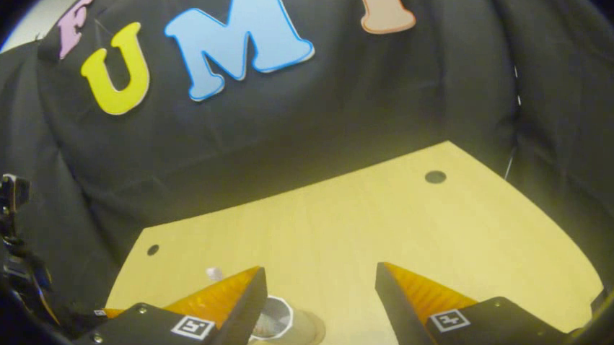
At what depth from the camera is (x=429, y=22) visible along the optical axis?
0.44 meters

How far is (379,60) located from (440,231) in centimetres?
46.8

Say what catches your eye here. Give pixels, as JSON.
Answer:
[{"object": "cup", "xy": [276, 320]}]

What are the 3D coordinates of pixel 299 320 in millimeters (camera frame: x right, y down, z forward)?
(-11, 218, 246)

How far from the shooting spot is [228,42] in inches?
18.20

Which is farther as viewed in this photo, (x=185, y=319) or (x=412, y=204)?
(x=412, y=204)

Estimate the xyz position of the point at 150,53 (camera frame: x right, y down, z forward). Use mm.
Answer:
(-438, -370, 449)

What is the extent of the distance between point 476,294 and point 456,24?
0.71m

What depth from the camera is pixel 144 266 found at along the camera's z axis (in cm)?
51.8

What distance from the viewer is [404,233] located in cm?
39.9

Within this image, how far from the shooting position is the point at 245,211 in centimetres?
65.0

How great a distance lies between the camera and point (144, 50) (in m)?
0.44

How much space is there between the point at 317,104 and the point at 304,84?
0.217ft

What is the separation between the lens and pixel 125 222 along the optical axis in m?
0.74

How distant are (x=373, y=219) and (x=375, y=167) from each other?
224mm

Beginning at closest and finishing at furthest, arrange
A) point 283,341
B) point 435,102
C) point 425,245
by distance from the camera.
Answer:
1. point 283,341
2. point 425,245
3. point 435,102

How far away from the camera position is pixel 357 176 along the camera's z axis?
0.63 metres

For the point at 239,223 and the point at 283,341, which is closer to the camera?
the point at 283,341
